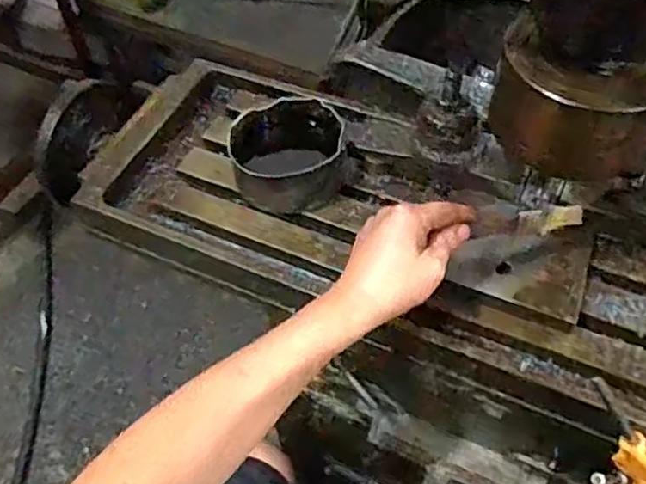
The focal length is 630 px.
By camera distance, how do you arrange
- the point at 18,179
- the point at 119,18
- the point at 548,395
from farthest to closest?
the point at 18,179 → the point at 119,18 → the point at 548,395

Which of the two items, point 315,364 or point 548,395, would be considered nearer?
point 315,364

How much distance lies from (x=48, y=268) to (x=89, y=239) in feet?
0.403

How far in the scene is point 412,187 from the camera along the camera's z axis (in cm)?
62.5

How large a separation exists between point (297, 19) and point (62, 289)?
91.2cm

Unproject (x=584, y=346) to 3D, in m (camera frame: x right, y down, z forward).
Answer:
(0.208, 0.082, 0.515)

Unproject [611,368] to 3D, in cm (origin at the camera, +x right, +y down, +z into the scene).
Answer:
(22.6, 9.8, 51.0)

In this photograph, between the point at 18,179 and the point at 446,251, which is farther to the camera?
the point at 18,179

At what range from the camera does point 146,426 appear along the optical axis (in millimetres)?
381

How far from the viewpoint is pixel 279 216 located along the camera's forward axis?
1.925ft

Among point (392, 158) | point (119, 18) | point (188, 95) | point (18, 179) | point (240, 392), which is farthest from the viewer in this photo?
point (18, 179)

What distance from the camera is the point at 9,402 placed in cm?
141.7

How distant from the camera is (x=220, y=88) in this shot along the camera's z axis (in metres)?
0.722

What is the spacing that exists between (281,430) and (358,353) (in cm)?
32.4

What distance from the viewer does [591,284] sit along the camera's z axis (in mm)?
549

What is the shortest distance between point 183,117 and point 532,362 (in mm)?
440

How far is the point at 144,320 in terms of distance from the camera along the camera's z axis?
1.546m

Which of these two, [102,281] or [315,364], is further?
[102,281]

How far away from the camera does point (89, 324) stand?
1.525 metres

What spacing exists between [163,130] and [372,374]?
0.342m

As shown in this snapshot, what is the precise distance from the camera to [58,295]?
1.554m

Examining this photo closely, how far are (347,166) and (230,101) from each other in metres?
0.198

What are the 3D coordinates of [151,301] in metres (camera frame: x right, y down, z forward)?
(-0.427, 0.145, 1.565)
